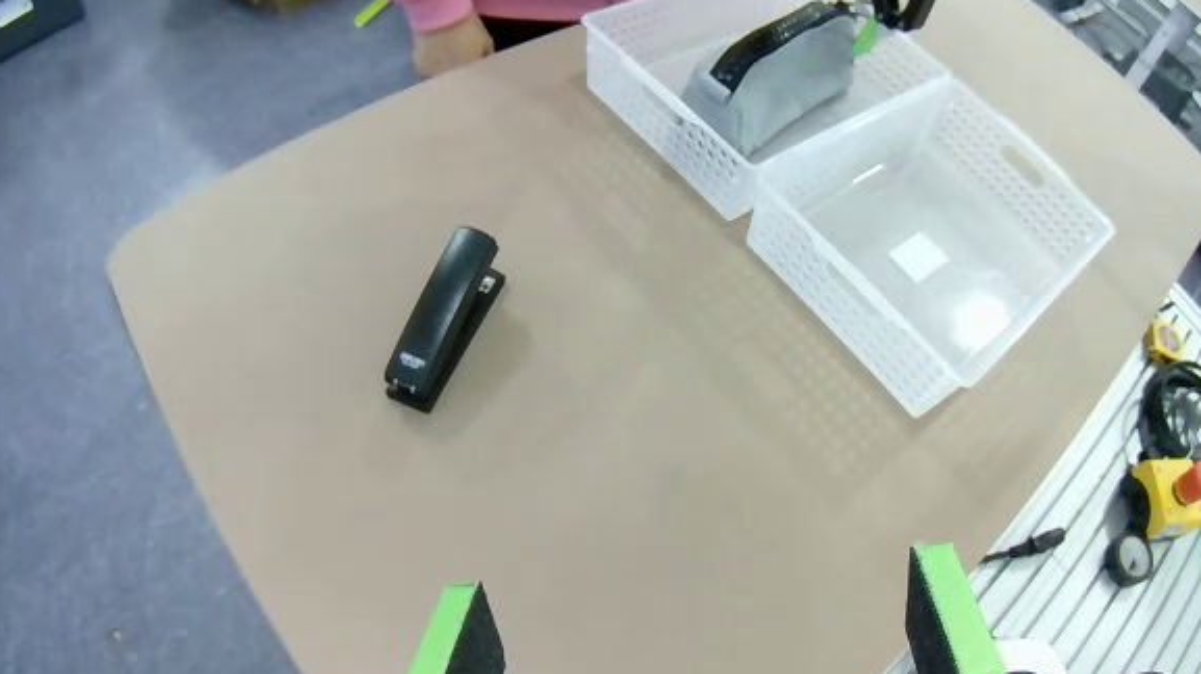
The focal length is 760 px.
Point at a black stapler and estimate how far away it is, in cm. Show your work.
Position in the image: (461, 290)
Edges: (400, 400), (490, 238)
Apparent size = sqrt((490 - 400)**2 + (400 - 238)**2) = 185 px
Physical size ~ 11.9 cm
Depth = focal length * physical size / apparent size = 760 * 11.9 / 185 = 48.9 cm
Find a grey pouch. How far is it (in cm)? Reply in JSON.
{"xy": [789, 80], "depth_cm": 62.8}
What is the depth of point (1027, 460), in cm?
53.1
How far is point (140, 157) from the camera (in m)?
1.689
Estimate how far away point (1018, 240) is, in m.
0.647
